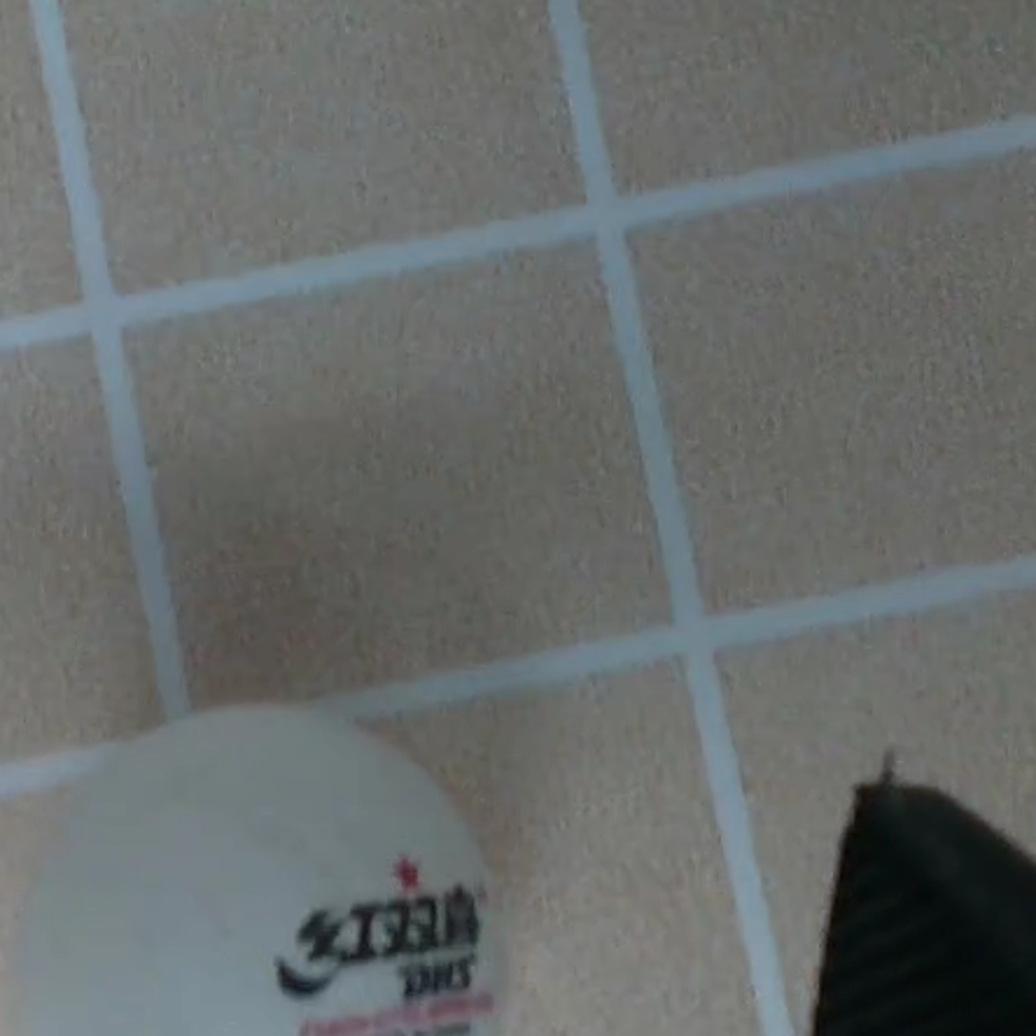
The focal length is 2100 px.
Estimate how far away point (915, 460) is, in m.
0.194
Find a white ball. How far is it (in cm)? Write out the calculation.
Position in the image: (260, 943)
Edges: (17, 967), (502, 967)
Size in pixels = 502 - 17 = 485 px
Real size ~ 3.8 cm
Depth = focal length * real size / size in pixels = 2100 * 3.8 / 485 = 16.5 cm
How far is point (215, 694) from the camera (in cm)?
19.1
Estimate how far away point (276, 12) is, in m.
0.197
